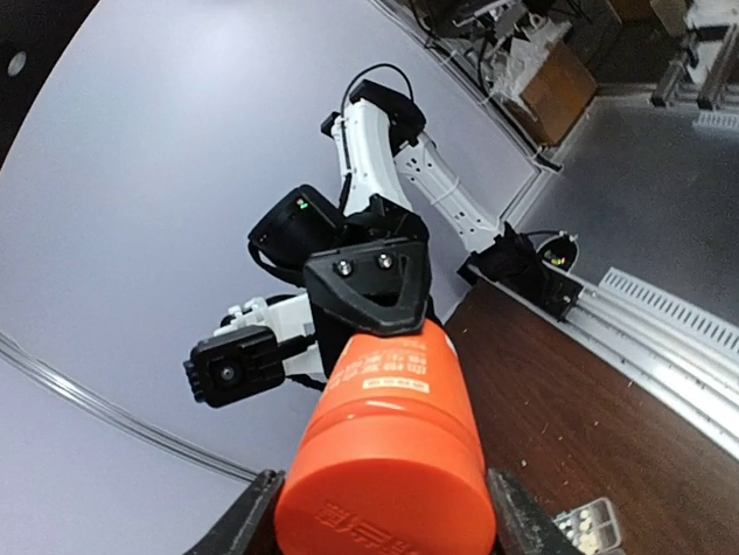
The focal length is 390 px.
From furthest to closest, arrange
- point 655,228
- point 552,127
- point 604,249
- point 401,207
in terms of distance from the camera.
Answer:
point 552,127 > point 604,249 > point 655,228 > point 401,207

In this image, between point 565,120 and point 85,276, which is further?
point 565,120

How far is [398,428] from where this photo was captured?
80mm

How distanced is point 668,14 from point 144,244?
2796 mm

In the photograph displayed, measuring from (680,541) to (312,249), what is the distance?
47.4cm

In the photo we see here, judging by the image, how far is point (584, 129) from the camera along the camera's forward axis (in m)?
0.759

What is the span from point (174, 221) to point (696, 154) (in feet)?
3.043

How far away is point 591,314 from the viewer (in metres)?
0.529

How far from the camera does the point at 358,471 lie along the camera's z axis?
0.071m

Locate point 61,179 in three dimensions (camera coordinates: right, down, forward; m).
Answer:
(-0.582, -0.189, 0.572)

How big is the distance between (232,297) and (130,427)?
0.414m

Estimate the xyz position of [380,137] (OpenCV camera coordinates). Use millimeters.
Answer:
(12, -163, 437)

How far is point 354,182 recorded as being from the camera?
0.401 metres

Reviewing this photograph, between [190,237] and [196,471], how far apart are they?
0.549 metres

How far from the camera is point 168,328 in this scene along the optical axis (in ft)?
2.377

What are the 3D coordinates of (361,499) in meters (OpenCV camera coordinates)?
(-0.002, 0.045, 0.071)

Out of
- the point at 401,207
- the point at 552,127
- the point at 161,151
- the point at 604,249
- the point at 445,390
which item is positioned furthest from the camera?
the point at 552,127

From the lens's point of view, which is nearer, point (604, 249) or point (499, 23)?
point (604, 249)

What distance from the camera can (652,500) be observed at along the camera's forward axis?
0.311 metres

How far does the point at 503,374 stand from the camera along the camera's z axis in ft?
1.991

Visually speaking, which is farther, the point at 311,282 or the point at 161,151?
the point at 161,151

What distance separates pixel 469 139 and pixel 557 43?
0.333 m

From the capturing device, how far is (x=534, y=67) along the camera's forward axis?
723 mm
